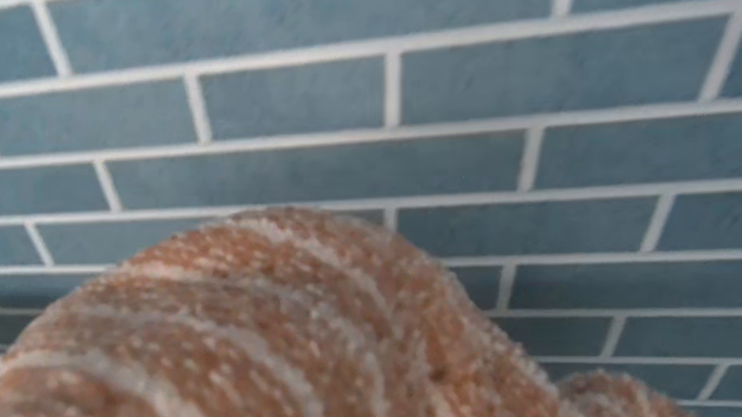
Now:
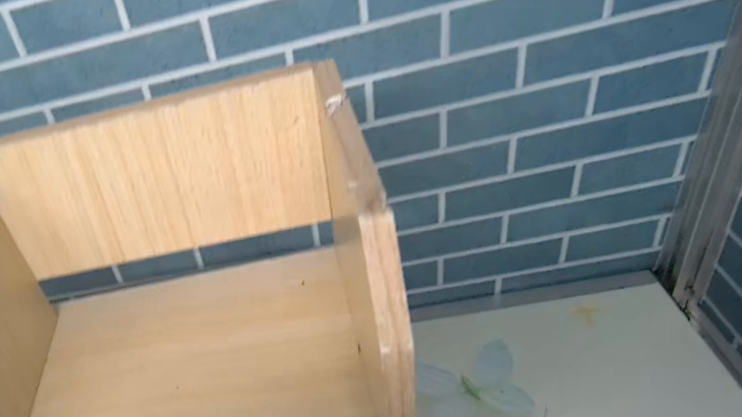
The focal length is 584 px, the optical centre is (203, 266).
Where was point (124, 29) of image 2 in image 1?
[387, 128]
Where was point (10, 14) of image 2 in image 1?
[198, 79]
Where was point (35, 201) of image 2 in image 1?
out of view
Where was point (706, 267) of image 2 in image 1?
out of view
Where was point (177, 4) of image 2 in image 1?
[499, 104]
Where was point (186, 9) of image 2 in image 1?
[511, 114]
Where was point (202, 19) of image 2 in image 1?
[535, 132]
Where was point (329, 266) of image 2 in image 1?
out of view
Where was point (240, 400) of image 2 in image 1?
out of view
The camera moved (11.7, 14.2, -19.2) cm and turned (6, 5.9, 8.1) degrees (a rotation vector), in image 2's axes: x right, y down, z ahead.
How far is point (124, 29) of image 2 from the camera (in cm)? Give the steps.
Match in image 1: (387, 128)
Lens distortion: small, but non-square pixels can throw off triangulation
Estimated depth ≈ 48.7 cm
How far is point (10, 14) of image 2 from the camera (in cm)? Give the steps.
Match in image 1: (198, 79)
Lens distortion: small, but non-square pixels can throw off triangulation
Estimated depth ≈ 48.0 cm
